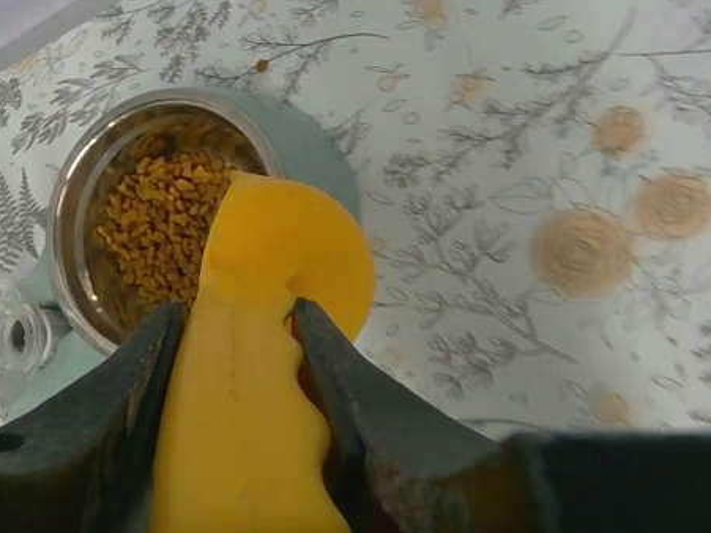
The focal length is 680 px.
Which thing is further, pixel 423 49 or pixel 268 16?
pixel 268 16

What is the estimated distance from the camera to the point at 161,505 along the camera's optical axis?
7.6cm

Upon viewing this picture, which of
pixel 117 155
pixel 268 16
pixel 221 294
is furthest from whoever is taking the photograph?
pixel 268 16

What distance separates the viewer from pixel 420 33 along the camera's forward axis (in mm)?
343

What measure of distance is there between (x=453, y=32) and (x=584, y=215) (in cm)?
10.7

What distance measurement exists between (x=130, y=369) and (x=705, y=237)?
10.67 inches

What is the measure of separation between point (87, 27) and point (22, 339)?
0.202 meters

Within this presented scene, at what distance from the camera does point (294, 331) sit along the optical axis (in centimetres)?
13.1

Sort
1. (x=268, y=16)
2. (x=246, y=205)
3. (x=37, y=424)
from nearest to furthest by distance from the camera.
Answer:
(x=37, y=424) → (x=246, y=205) → (x=268, y=16)

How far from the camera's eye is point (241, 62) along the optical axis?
36.9 cm

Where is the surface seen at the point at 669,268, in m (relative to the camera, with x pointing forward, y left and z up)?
(0.307, -0.128, 0.000)

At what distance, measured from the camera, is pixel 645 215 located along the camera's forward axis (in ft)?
1.019

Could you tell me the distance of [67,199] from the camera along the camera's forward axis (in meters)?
0.329

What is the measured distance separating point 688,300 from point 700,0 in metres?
0.128

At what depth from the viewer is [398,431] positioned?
0.268 ft

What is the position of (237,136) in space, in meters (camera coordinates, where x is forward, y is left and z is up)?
(0.316, 0.056, 0.061)

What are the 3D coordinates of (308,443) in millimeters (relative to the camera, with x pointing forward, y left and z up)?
(90, 6, -23)

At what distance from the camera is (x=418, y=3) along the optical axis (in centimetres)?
34.4

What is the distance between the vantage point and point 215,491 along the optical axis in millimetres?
78

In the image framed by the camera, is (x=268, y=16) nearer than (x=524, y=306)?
No

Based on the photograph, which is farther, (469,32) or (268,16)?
(268,16)

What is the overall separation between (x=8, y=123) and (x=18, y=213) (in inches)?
2.45

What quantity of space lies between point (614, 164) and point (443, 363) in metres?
0.115
